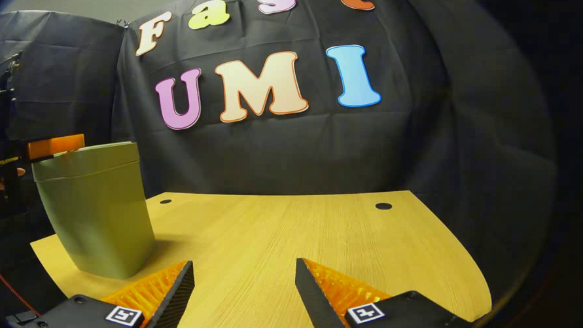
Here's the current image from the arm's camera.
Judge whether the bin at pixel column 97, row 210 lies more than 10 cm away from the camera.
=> Yes
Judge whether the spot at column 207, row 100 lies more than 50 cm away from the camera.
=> Yes
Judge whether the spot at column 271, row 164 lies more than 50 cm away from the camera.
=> Yes
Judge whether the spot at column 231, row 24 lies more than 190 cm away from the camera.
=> No
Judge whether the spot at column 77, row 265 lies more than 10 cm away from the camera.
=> Yes
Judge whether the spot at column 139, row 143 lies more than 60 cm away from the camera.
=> Yes
